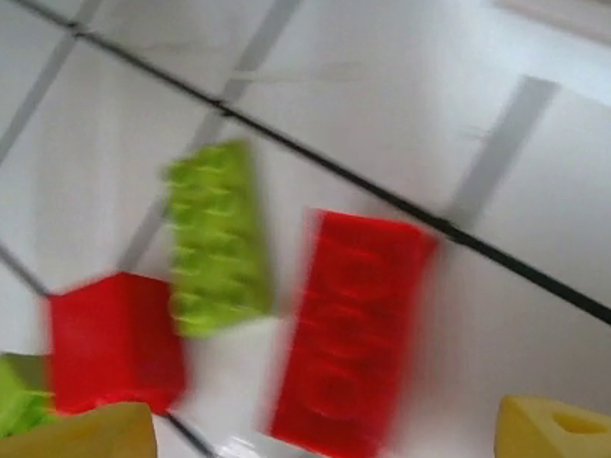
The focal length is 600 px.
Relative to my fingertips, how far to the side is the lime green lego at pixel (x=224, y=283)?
My estimate is 0.030 m left.

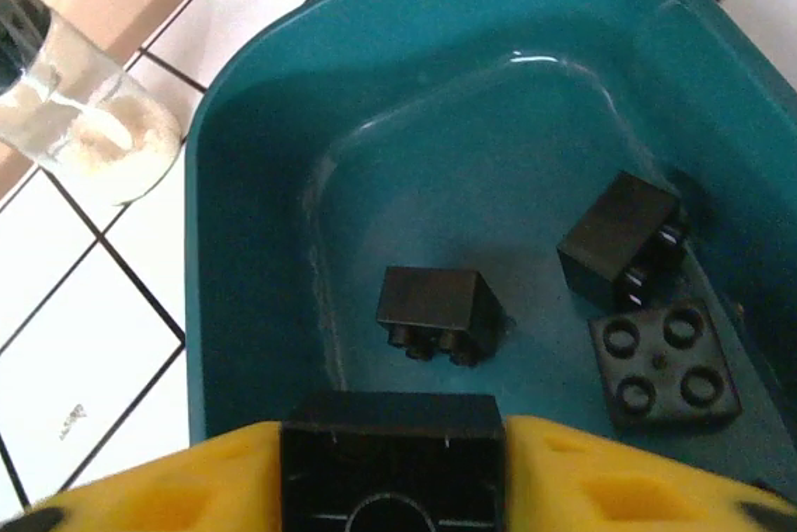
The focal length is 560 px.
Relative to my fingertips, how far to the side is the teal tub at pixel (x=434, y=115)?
My estimate is 0.020 m right.

